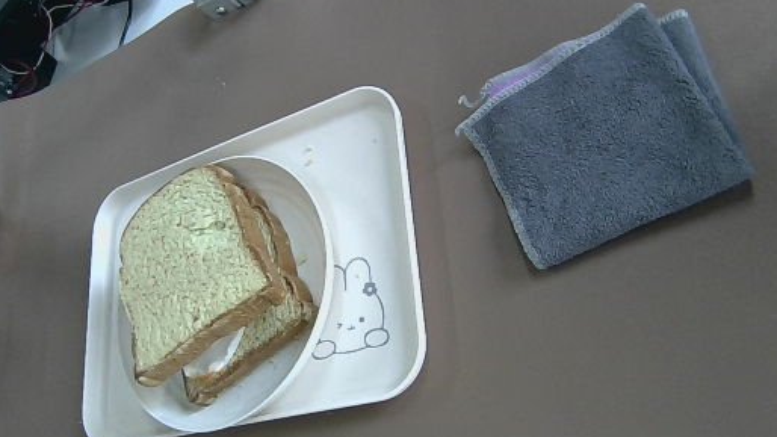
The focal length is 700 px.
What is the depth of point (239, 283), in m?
0.453
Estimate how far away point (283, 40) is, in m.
0.568
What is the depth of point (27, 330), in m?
0.643
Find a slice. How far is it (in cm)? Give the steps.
Location: (198, 269)
Edge pixels: (125, 309), (258, 219)
Span in pixels = sqrt((258 - 125)^2 + (309 - 219)^2) = 161 px
Physical span ≈ 11.5 cm
Depth = focal length * physical span / span in pixels = 700 * 11.5 / 161 = 50.0 cm
